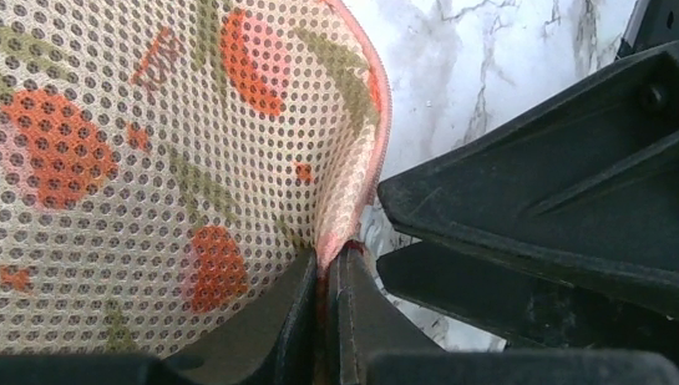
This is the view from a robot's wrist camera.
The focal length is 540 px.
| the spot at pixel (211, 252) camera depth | 132 mm |
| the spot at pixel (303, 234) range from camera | 149 mm |
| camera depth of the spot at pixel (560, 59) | 312 mm |
